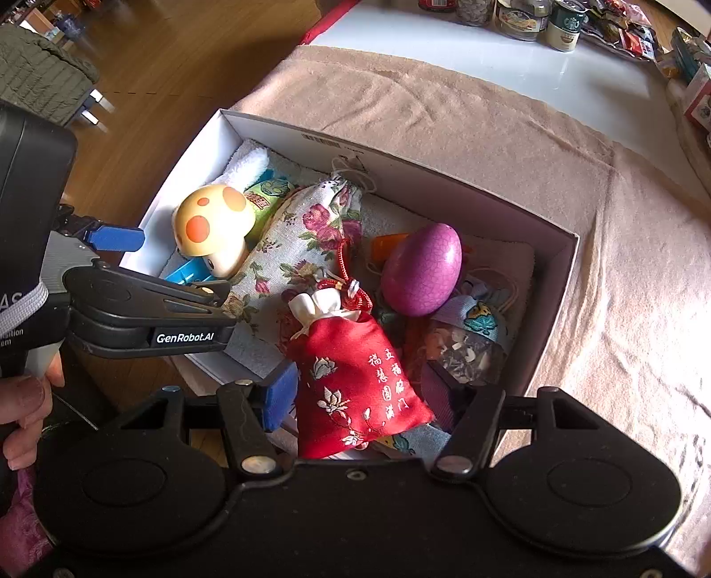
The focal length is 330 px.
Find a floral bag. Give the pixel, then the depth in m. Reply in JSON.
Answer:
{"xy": [302, 248], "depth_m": 0.225}

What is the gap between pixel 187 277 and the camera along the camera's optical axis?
25.1 cm

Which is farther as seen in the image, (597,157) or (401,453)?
(597,157)

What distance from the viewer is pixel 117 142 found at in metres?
0.988

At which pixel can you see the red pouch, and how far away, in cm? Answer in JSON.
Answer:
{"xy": [355, 373], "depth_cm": 17.2}

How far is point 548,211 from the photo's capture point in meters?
0.276

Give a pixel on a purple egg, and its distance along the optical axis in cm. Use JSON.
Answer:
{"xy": [422, 271], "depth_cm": 18.8}

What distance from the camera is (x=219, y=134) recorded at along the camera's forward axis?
268 mm

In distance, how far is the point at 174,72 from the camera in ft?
3.432

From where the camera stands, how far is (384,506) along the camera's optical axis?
1.89 inches

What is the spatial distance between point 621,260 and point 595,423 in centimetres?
28.6

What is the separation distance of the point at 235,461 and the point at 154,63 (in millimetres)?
1903

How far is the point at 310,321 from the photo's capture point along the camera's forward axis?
19.7cm

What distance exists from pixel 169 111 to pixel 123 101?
0.488m

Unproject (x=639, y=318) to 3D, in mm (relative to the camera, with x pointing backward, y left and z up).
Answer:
(-241, -274, -20)

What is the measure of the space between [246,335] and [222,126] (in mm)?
197

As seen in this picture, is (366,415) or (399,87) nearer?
(366,415)

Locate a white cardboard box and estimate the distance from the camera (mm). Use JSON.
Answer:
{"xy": [551, 284], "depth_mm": 188}

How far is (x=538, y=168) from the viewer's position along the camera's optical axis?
0.285 meters

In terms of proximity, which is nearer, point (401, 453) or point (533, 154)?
point (401, 453)

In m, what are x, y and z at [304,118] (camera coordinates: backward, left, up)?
(-0.335, 0.064, 0.204)
